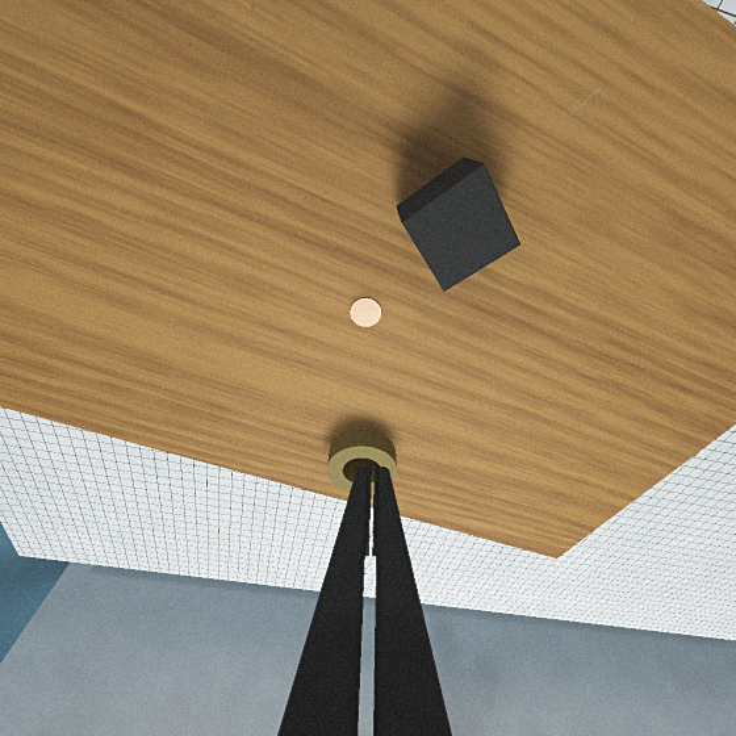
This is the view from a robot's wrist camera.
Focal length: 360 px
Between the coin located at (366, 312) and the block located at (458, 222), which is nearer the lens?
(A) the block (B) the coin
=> (A)
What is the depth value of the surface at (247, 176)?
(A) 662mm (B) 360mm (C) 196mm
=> (C)
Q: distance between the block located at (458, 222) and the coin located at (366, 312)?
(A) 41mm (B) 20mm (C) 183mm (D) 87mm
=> (D)
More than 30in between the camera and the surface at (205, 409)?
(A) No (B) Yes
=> (A)
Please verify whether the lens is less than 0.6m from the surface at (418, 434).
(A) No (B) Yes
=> (B)
